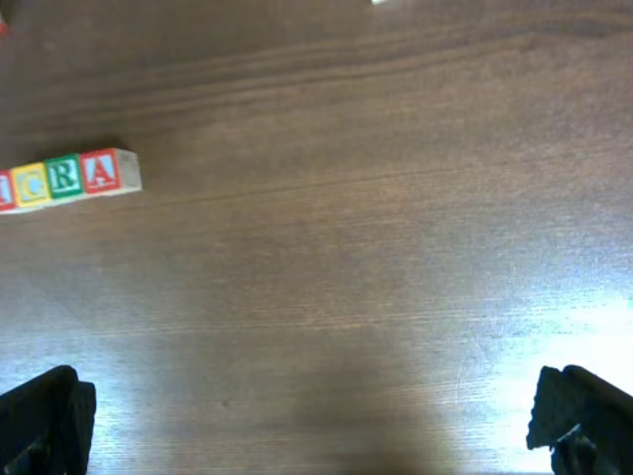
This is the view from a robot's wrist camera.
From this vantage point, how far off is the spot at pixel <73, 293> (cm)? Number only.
34.9
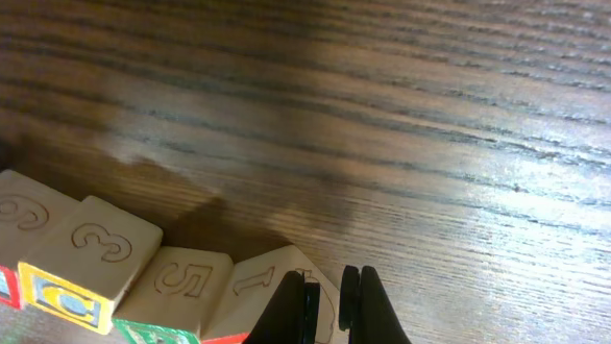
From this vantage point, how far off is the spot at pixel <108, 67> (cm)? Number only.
8.7
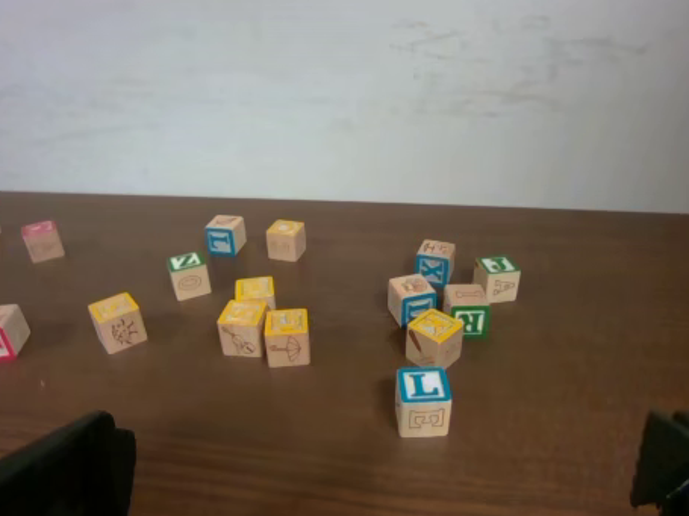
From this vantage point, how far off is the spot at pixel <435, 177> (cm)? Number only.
60.3
